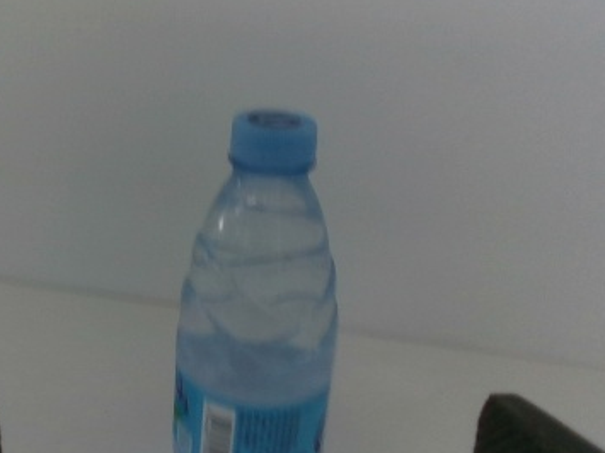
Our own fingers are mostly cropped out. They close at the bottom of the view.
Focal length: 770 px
The bottle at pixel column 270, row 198 sits seventeen centimetres from the gripper's fingertips.
